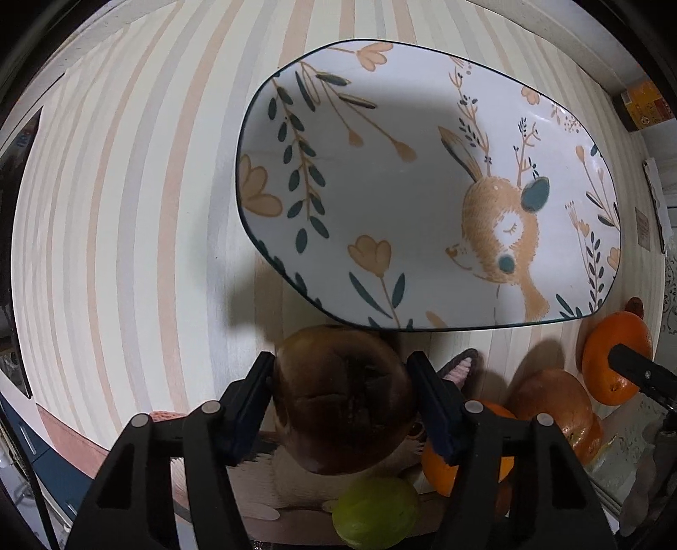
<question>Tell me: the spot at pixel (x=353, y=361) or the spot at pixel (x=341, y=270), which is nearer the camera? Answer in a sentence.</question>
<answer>Measured from the camera, the closer of the spot at pixel (x=353, y=361) and the spot at pixel (x=341, y=270) is the spot at pixel (x=353, y=361).</answer>
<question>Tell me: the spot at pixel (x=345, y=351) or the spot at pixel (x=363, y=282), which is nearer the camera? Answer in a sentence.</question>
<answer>Measured from the camera, the closer of the spot at pixel (x=345, y=351) and the spot at pixel (x=363, y=282) is the spot at pixel (x=345, y=351).</answer>
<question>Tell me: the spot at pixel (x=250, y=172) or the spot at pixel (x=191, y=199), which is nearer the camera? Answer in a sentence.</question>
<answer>Measured from the camera, the closer of the spot at pixel (x=250, y=172) and the spot at pixel (x=191, y=199) is the spot at pixel (x=250, y=172).</answer>
